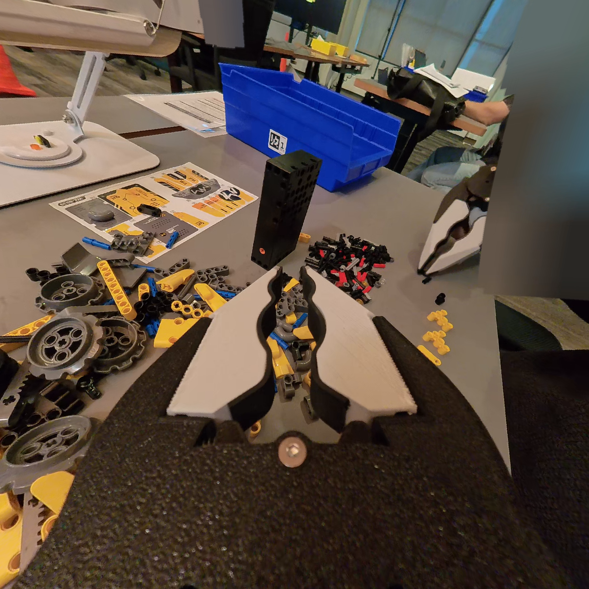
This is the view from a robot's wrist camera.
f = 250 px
In this picture, how far from the camera is the spot at pixel x=270, y=19? roughly 164.9 centimeters
Give me the range from the camera to the tall black block at x=286, y=210. roughly 21.8 centimeters
i need the depth for the sticker sheet at x=153, y=204 roughly 29.1 centimeters
Please report the distance between the lens and the blue bin at x=306, y=117. roughly 38.2 centimeters
Say whether the spot at pixel x=209, y=436 sits closer to the lens than the spot at pixel x=402, y=178 does. (yes/no) yes
Which object lies further away from the lens, the spot at pixel x=422, y=338 or the spot at pixel x=404, y=215? the spot at pixel x=404, y=215
What's the depth of the spot at pixel x=103, y=275 in this frame? roughly 19.7 centimeters
